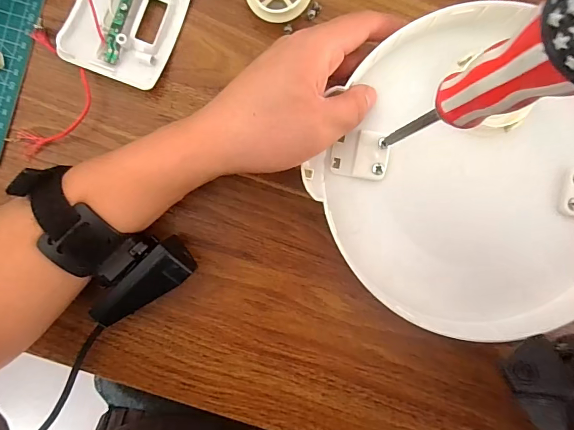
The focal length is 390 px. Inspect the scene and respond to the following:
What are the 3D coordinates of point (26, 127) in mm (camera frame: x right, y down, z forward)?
(-189, -63, 273)

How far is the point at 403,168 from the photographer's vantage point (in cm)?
26.2

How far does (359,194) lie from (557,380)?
0.476 feet

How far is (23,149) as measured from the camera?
27.5cm

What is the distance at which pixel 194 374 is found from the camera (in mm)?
292

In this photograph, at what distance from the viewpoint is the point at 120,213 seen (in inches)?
8.79

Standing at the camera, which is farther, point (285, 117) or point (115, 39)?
point (115, 39)

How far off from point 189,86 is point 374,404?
27.6 centimetres

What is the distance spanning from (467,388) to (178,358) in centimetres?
21.9

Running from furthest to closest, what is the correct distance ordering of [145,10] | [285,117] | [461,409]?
[461,409] → [145,10] → [285,117]

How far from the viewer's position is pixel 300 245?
293mm

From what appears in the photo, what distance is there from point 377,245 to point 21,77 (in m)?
0.283

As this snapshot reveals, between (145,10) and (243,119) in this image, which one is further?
(145,10)

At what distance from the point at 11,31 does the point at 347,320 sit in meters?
0.324

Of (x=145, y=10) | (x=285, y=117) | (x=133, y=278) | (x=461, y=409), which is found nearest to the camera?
(x=285, y=117)

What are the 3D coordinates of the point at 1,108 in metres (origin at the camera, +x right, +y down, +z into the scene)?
(-0.206, -0.077, 0.271)

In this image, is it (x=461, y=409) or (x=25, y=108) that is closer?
(x=25, y=108)

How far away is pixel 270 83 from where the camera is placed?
0.215 meters

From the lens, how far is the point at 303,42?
0.217 metres

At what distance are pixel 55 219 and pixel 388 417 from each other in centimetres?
27.1

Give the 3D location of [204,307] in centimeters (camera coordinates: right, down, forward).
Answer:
(-6.2, 6.9, 29.1)

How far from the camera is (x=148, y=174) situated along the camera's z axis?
21.7cm

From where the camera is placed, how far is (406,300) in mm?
271
